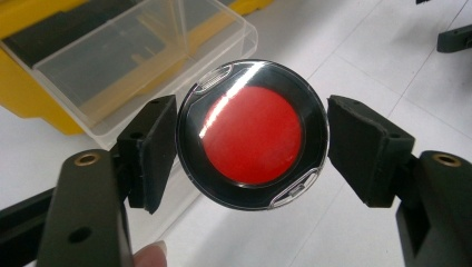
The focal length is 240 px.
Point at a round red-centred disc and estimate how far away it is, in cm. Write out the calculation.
Location: (251, 130)
Edges: (217, 100), (286, 170)
Apparent size = √((286 - 217)² + (170 - 100)²) = 98 px
Physical size ≈ 3.6 cm
Depth = focal length · physical size / apparent size = 240 · 3.6 / 98 = 8.8 cm
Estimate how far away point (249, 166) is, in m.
0.088
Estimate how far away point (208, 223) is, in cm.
20.2
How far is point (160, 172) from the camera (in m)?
0.087
